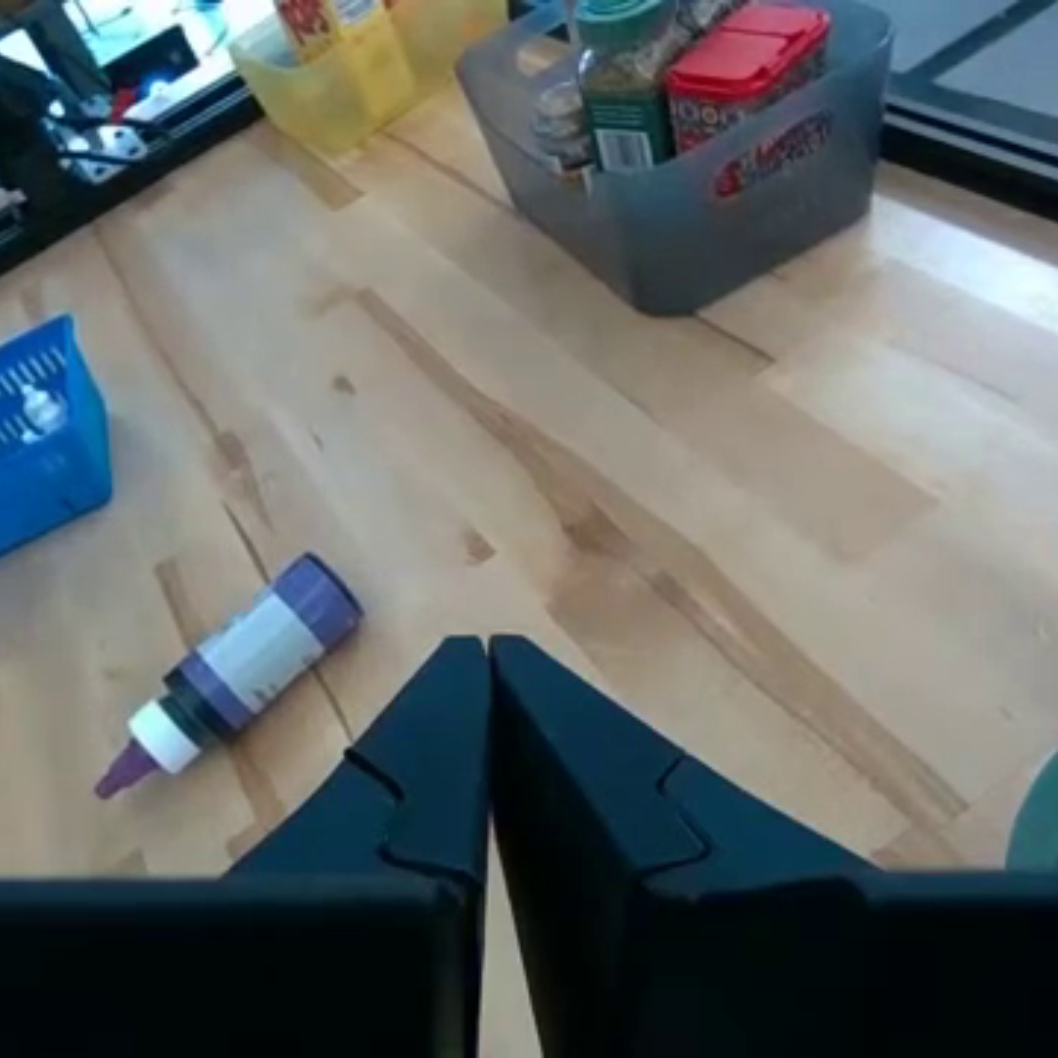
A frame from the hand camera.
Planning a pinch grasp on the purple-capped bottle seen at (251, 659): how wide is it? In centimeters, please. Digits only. 3
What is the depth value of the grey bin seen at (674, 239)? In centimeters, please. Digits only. 40
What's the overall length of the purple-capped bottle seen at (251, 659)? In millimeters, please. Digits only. 121
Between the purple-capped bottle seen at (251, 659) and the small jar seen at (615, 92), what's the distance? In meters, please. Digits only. 0.30
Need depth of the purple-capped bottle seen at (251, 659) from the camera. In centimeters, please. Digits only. 36
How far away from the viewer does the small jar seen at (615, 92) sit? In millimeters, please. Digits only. 433
